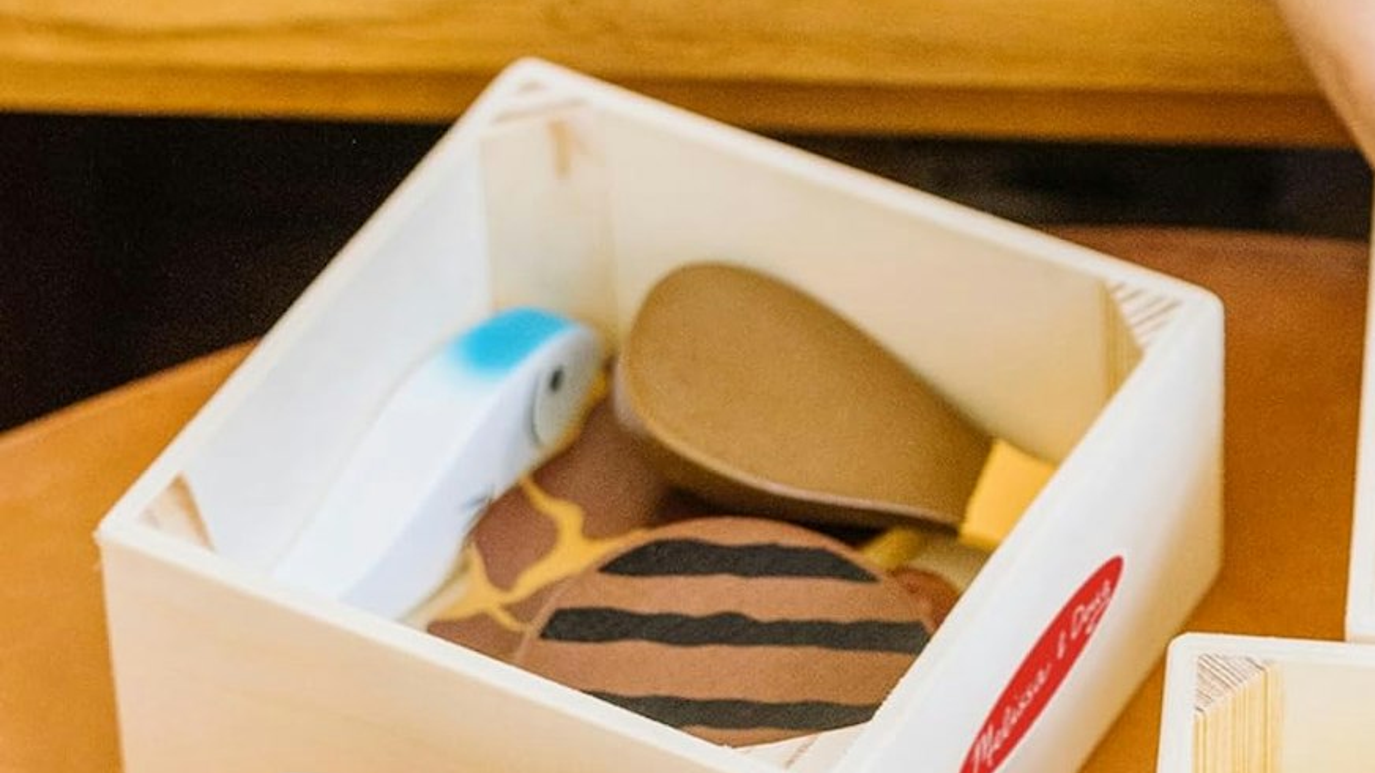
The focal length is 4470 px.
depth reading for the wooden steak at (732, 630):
665 mm
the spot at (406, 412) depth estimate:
709 mm
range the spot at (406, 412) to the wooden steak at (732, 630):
79 mm
